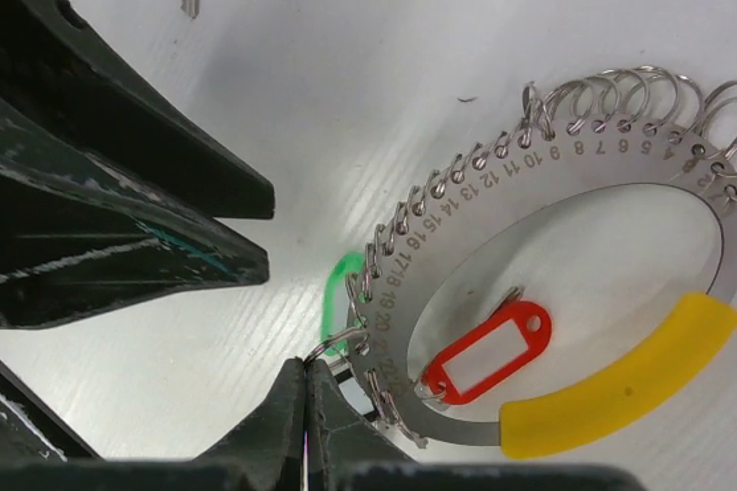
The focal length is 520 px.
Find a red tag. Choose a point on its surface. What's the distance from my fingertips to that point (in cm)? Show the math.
Where the fingertips would meet: at (307, 368), depth ≈ 14.9 cm
Red tag: at (518, 331), depth ≈ 18.4 cm
Ahead = object depth − fingertip depth = 18.4 − 14.9 = 3.5 cm
Right of the fingertips ≈ 7.5 cm
Down from the fingertips ≈ -0.9 cm
Total distance = √(ahead² + right² + down²) = √(3.5² + 7.5² + (-0.9)²) = 8.3 cm
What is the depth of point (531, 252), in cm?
18.2
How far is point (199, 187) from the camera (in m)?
0.170
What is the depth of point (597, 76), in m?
0.170
